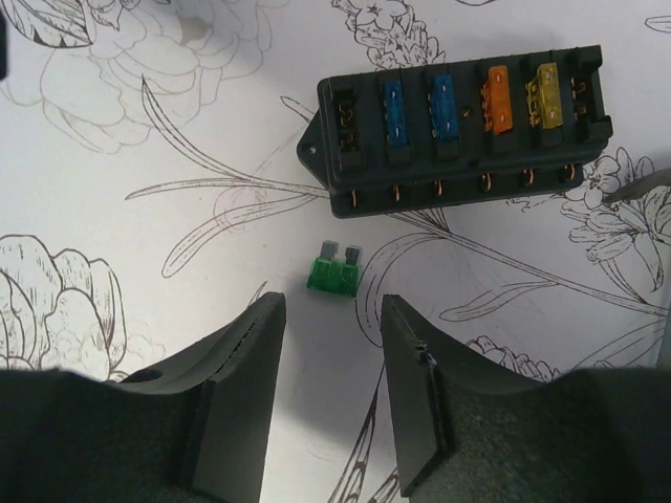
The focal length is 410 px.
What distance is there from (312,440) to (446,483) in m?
0.10

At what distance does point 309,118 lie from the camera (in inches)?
6.32

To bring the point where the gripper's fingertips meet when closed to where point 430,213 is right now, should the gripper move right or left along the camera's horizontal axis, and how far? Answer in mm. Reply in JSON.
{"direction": "right", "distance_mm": 41}

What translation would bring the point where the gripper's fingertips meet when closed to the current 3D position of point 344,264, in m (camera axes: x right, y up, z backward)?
(0.008, 0.014, -0.008)

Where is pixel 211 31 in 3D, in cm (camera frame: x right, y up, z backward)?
(-5.1, 8.8, -16.2)

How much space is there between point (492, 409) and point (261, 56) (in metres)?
0.16

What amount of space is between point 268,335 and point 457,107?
9.2cm

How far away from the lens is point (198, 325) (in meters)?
0.16

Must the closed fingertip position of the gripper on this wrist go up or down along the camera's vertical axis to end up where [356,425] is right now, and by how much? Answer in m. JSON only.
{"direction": "down", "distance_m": 0.048}

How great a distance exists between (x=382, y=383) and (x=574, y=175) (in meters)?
0.10

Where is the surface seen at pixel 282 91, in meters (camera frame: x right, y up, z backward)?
(-0.022, 0.064, -0.161)

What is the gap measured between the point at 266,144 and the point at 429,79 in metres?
0.07

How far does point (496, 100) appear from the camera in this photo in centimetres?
12.4

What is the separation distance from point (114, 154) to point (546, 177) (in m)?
0.17

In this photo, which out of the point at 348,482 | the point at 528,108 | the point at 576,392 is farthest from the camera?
the point at 348,482

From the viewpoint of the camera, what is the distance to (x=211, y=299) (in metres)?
0.16

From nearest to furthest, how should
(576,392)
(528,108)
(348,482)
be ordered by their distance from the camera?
(576,392) → (528,108) → (348,482)

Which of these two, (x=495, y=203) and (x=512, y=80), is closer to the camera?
(x=512, y=80)

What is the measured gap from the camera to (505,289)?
159 mm

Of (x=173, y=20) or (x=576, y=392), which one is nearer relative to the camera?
(x=576, y=392)

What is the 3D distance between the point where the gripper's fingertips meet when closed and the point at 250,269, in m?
0.03

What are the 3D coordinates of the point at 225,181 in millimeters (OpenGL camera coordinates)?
(-44, 28, -160)

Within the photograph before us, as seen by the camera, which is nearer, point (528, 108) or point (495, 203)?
point (528, 108)

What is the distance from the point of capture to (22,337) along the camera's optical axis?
0.16m

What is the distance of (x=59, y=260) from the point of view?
0.525 ft

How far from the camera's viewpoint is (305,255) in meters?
0.16

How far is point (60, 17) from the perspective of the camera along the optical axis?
0.533 ft
